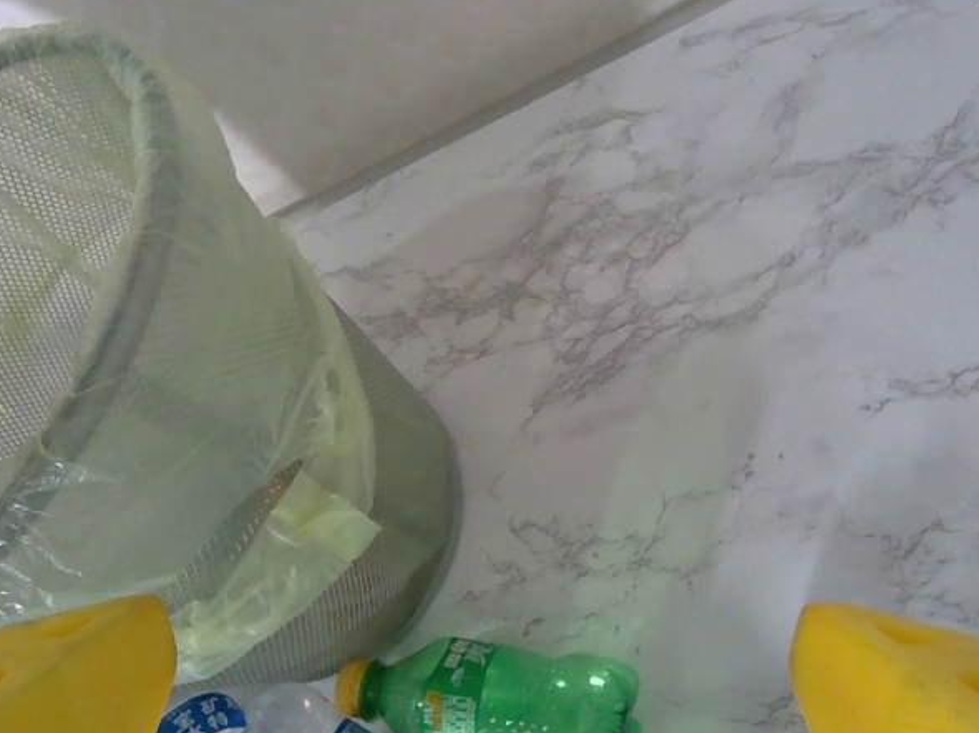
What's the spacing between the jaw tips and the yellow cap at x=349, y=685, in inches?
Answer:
about 11.7 in
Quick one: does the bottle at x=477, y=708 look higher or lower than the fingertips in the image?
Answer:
lower
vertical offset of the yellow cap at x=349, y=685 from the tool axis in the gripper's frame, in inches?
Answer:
down by 8.8 in
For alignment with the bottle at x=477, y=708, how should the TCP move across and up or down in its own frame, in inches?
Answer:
left by 0.1 in, then down by 7.8 in
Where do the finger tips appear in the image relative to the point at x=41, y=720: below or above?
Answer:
above
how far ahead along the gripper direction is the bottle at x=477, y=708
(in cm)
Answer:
about 14.7 cm
